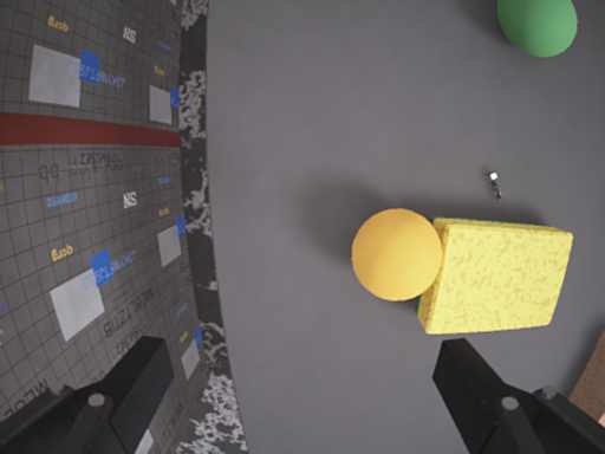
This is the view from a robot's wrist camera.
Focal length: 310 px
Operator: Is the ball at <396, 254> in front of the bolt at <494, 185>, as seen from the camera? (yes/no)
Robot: yes
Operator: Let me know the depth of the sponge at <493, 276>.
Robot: 0.161m
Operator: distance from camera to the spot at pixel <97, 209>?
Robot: 0.459m
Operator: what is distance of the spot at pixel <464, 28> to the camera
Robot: 0.156m
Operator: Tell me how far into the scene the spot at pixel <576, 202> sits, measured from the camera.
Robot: 0.175m
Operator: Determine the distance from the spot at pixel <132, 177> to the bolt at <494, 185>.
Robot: 0.633m
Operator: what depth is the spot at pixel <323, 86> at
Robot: 0.171m
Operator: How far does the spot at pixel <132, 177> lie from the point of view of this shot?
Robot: 0.574m
